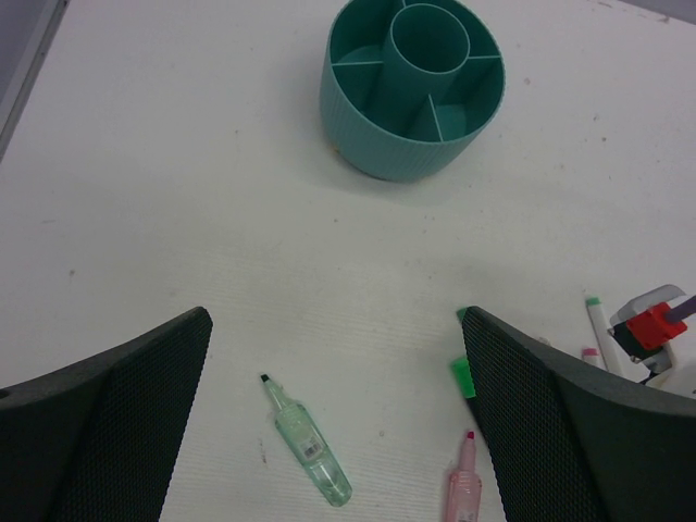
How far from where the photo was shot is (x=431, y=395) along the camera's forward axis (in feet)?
1.21

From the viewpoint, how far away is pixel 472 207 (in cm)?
42.1

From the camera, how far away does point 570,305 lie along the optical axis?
1.366 ft

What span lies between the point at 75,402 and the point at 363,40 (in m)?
0.40

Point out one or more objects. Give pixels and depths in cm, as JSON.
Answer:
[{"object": "green highlighter", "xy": [311, 451], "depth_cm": 33.0}]

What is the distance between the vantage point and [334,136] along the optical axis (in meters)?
0.37

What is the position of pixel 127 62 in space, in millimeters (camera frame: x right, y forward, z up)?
(-211, 390, 188)

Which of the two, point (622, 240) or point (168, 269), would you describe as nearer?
point (168, 269)

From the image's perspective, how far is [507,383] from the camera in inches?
4.50

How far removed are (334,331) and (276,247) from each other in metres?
0.09

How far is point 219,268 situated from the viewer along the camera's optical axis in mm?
362

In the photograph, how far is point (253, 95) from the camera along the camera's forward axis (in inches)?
15.98

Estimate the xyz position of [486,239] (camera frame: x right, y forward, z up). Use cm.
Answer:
(12.9, 41.6, 2.4)

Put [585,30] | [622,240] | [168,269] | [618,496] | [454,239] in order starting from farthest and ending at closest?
[585,30], [622,240], [454,239], [168,269], [618,496]

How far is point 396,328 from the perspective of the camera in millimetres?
378

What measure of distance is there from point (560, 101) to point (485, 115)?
7.16 inches

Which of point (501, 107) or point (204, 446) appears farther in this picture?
point (501, 107)

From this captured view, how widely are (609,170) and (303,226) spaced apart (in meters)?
0.34
